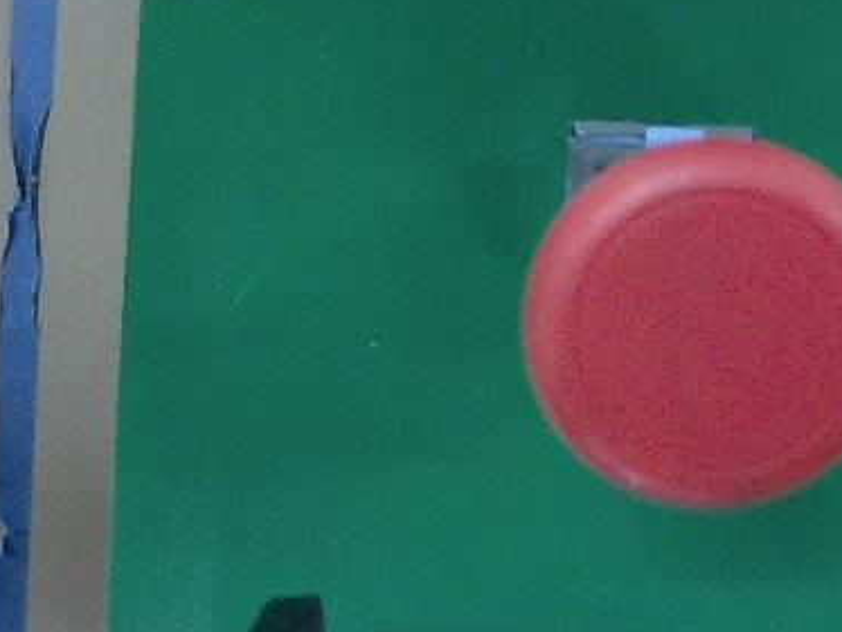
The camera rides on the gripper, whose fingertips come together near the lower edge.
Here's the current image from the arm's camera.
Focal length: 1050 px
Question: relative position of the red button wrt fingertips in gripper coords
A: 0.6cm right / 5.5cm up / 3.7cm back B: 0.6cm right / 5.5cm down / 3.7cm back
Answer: A

